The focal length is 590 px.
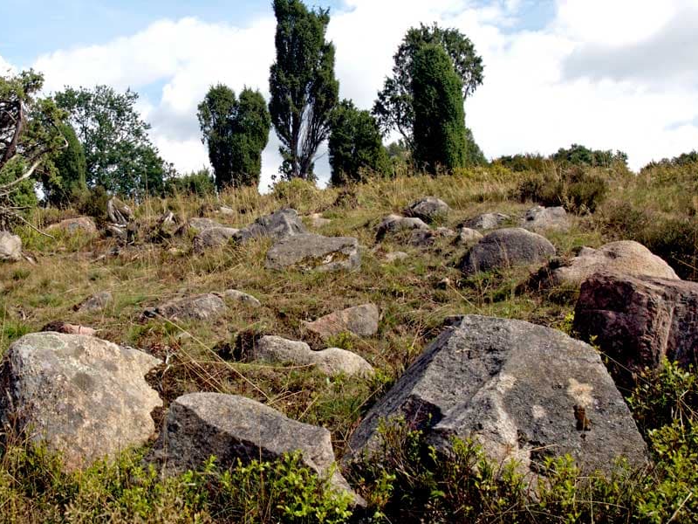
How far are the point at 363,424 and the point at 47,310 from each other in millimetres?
4387

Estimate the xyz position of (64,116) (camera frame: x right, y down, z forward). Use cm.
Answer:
(-453, -231, 945)

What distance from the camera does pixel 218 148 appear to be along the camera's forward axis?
83.2 feet

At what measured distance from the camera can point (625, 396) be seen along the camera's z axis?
3.16 meters

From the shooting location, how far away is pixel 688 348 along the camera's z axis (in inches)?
125

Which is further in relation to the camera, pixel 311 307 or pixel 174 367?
pixel 311 307

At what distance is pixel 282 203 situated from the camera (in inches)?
454

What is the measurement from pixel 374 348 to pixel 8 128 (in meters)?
7.39

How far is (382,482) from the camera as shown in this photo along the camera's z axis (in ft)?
8.15

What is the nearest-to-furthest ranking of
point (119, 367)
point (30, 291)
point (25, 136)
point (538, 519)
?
point (538, 519)
point (119, 367)
point (30, 291)
point (25, 136)

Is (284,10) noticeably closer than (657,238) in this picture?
No

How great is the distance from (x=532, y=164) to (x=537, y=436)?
11998 mm

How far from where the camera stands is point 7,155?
8.85 metres

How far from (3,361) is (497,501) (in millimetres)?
2699

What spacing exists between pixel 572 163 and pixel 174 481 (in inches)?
430

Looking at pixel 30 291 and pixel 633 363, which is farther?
pixel 30 291

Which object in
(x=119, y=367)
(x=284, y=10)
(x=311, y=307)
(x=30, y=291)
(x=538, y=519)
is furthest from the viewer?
(x=284, y=10)

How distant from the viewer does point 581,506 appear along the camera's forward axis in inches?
87.1

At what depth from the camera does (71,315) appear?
18.7 ft

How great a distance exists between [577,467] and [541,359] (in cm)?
63

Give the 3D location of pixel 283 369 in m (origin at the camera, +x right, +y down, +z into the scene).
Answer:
(-0.45, 0.73, 3.99)

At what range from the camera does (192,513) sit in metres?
2.44

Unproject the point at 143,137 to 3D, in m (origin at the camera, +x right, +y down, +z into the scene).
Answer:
(-12.37, -7.49, 35.69)
